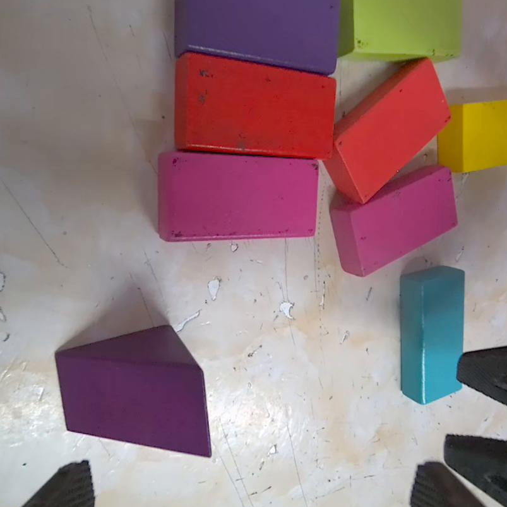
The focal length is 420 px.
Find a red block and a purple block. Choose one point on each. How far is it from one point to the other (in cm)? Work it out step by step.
Red block: pixel (400, 117), depth: about 18.1 cm
Purple block: pixel (257, 14), depth: about 14.8 cm
Gap across the image: about 6.7 cm
Depth gap = 18.1 - 14.8 = 3.3 cm
Total distance = sqrt(gap across the image^2 + depth gap^2) = sqrt(6.7^2 + 3.3^2) = 7.5 cm
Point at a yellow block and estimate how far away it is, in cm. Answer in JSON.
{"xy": [492, 132], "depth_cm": 20.6}
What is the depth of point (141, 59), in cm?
14.8
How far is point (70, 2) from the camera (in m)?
0.14
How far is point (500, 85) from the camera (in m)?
0.23
